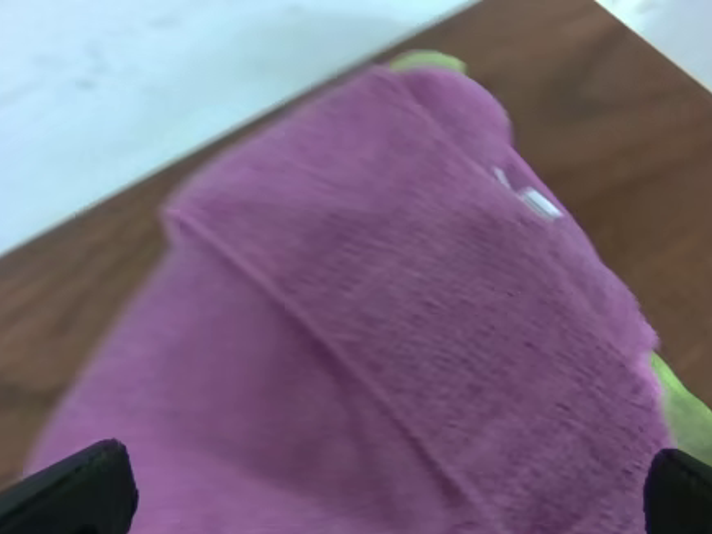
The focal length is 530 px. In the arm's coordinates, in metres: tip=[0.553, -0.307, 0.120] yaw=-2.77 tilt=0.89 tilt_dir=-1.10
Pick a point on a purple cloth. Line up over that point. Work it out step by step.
Purple cloth: at (369, 385)
Spot straight below the gripper: (409, 511)
Error right in the image ≈ -0.010 m
Error up in the image ≈ 0.033 m
Image right, in the arm's axes = (cos(yaw), sin(yaw)) = (cos(-2.77), sin(-2.77)) = (-0.932, -0.363)
Image up, in the arm's axes = (-sin(yaw), cos(yaw)) = (0.363, -0.932)
Move = error right × image right + error up × image up = -0.010 × (-0.932, -0.363) + 0.033 × (0.363, -0.932) = (0.021, -0.027) m
Target = tip + move = (0.553, -0.307) + (0.021, -0.027) = (0.574, -0.334) m
Distance to move = √(0.021² + (-0.027)²) = 0.034 m
Already lined up (within 0.02 m)? 0.034 ≥ 0.02, so no
